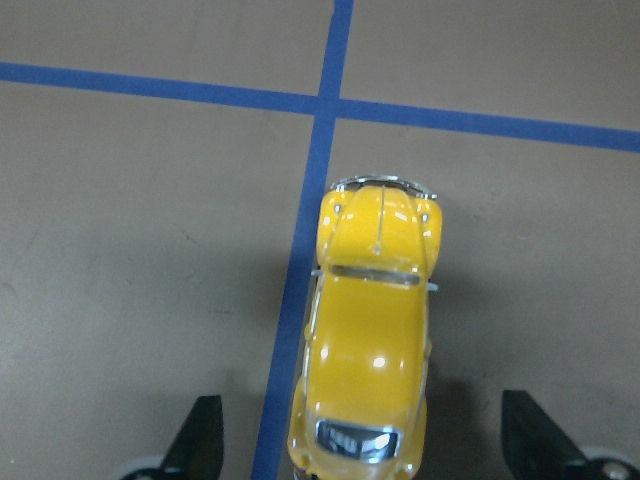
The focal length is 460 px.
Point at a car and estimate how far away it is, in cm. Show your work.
Location: (358, 407)
Edges: (306, 324), (428, 334)
Size in pixels = sqrt((428 - 306)**2 + (334 - 324)**2) = 122 px
Actual size ~ 3.9 cm
Distance = focal length * actual size / size in pixels = 460 * 3.9 / 122 = 14.7 cm
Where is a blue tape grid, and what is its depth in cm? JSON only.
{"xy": [325, 105], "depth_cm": 21.9}
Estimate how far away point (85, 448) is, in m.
0.189
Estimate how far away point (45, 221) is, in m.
0.214
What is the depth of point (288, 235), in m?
0.205
